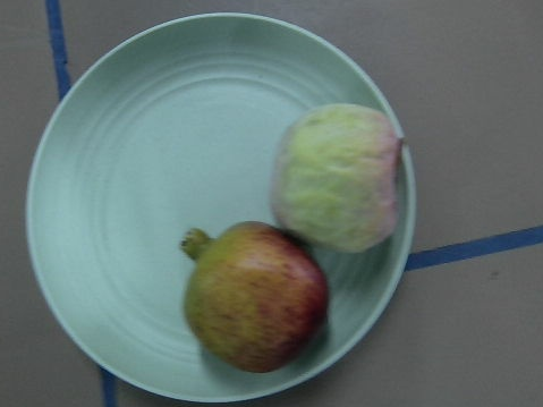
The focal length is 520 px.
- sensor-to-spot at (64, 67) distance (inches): 13.9
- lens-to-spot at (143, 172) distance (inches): 13.1
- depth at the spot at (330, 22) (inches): 13.5
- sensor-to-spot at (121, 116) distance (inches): 13.1
